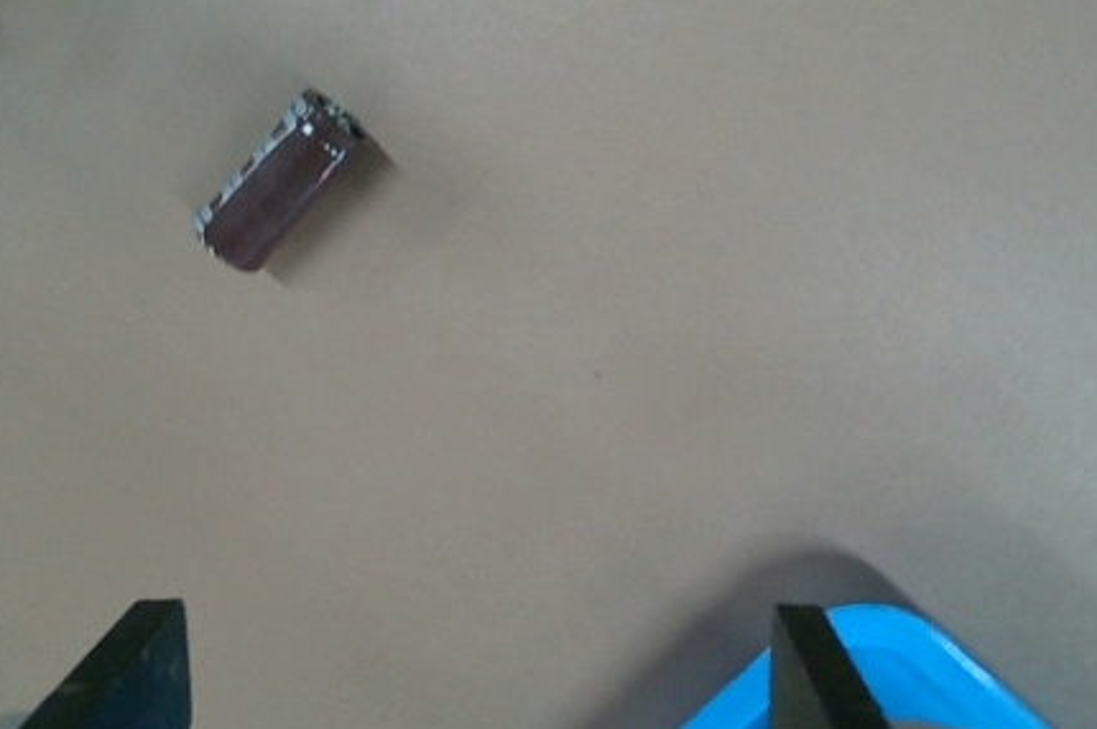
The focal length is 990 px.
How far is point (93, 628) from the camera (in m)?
0.388
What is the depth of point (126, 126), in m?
0.357
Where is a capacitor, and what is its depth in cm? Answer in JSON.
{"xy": [281, 184], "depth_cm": 32.5}
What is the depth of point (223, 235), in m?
0.329
